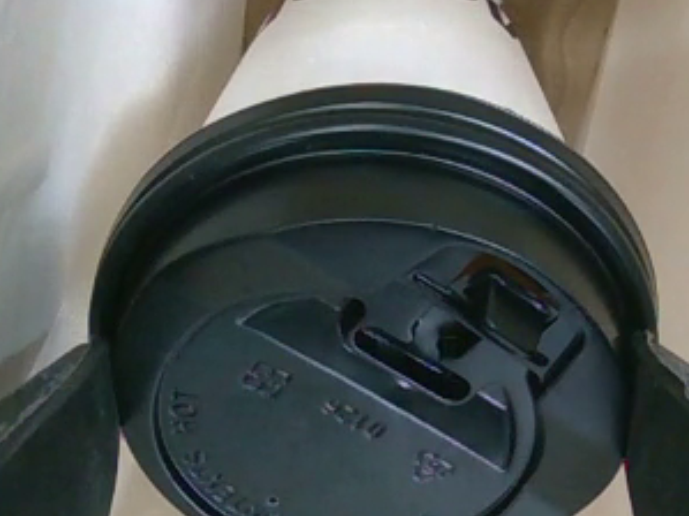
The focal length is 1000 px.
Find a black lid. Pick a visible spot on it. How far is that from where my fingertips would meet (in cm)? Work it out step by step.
Where the fingertips would meet: pixel (374, 364), depth ≈ 15.0 cm
Black lid: pixel (372, 296), depth ≈ 13.1 cm
Forward = object depth − fingertip depth = 13.1 − 15.0 = -1.9 cm
Right of the fingertips ≈ 0.0 cm
Down from the fingertips ≈ -1.1 cm
Distance = √(forward² + right² + down²) = √((-1.9)² + 0.0² + (-1.1)²) = 2.2 cm
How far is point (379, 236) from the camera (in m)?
0.127
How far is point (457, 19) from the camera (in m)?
0.186
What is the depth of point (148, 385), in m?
0.138
